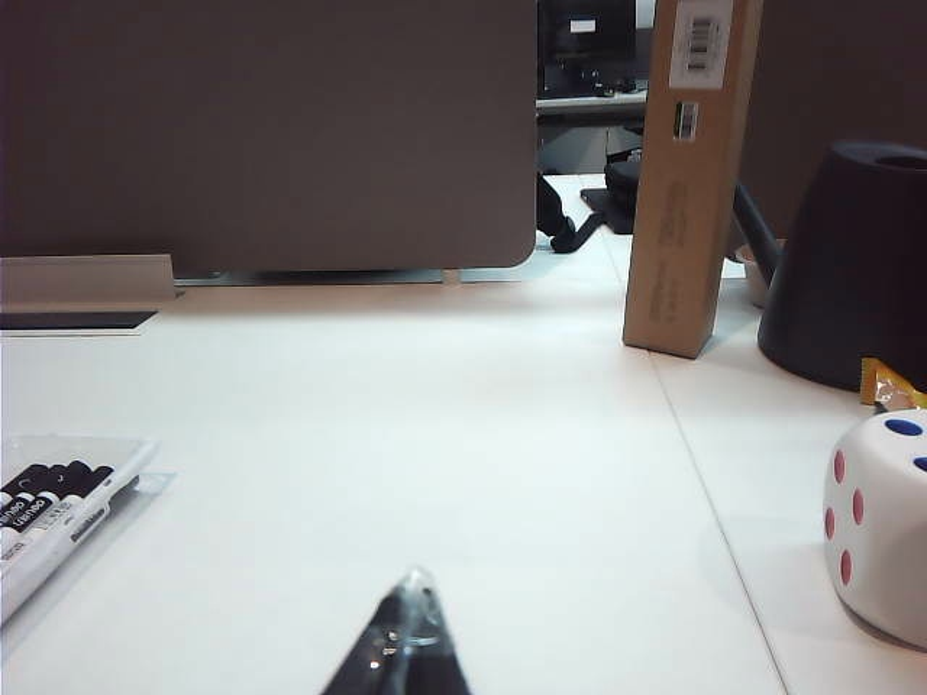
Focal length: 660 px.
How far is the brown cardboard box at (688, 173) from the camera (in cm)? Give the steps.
Physical size ≈ 7.3 cm
Edge pixels: (642, 167), (734, 180)
Apparent size = √((734 - 642)² + (180 - 167)²) = 93 px
Distance = focal length · physical size / apparent size = 660 · 7.3 / 93 = 51.8 cm
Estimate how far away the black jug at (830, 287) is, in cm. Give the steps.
Physical size ≈ 18.5 cm
Edge pixels: (830, 148), (830, 384)
Apparent size = 384 - 148 = 236 px
Distance = focal length · physical size / apparent size = 660 · 18.5 / 236 = 51.7 cm
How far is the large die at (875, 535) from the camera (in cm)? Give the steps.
Physical size ≈ 9.4 cm
Edge pixels: (875, 416), (875, 624)
Apparent size = 624 - 416 = 208 px
Distance = focal length · physical size / apparent size = 660 · 9.4 / 208 = 29.8 cm
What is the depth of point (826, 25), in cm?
63.8
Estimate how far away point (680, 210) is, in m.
0.546
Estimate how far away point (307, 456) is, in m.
0.459
